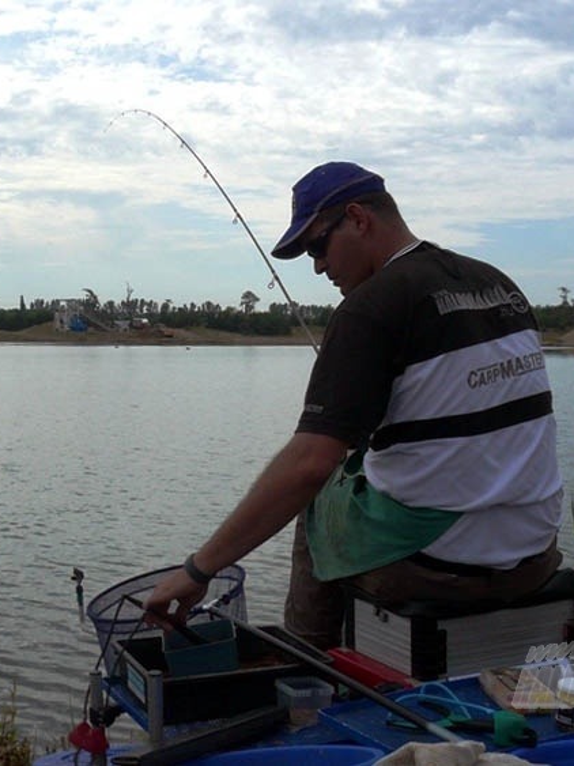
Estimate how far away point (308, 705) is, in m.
2.934
